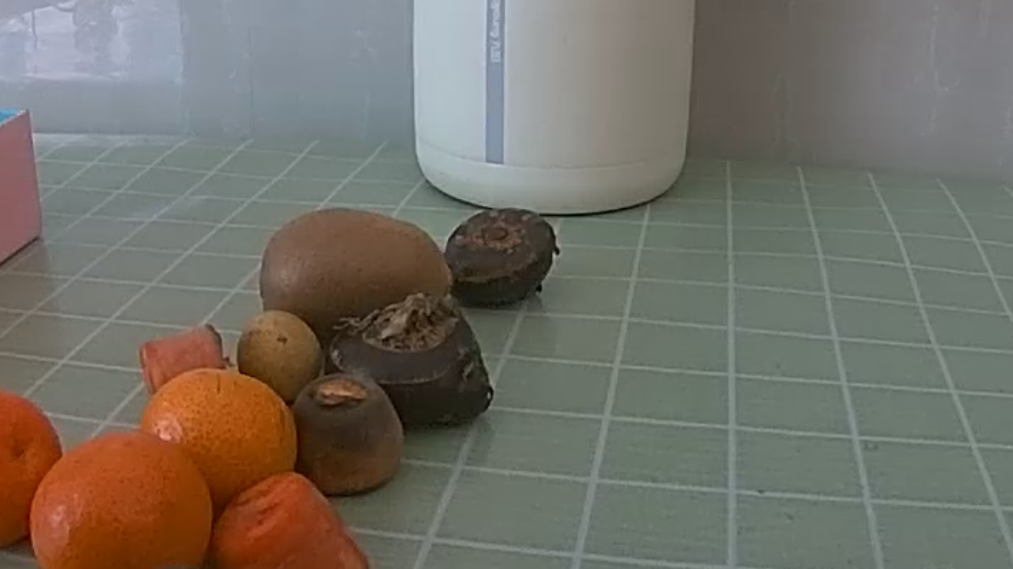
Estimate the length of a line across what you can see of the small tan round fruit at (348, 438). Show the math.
Physical span ≈ 3.0 cm
Edge pixels: (348, 376), (348, 492)
Span in the image = 492 - 376 = 116 px
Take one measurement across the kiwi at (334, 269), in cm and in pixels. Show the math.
Physical span ≈ 5.6 cm
Edge pixels: (260, 298), (426, 234)
Span in the image = √((426 - 260)² + (298 - 234)²) = 178 px
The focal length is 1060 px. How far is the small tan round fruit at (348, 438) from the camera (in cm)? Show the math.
Depth = focal length × physical span / span in the image = 1060 × 3.0 / 116 = 27.4 cm
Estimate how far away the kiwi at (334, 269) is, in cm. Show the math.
Depth = focal length × physical span / span in the image = 1060 × 5.6 / 178 = 33.3 cm
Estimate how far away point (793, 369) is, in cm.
34.0
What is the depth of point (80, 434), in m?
0.29
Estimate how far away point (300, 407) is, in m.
0.27
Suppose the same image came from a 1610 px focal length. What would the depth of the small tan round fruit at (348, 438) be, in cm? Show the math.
Depth = focal length × physical span / span in the image = 1610 × 3.0 / 116 = 41.6 cm
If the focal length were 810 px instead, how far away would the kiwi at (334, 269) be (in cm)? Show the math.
Depth = focal length × physical span / span in the image = 810 × 5.6 / 178 = 25.5 cm
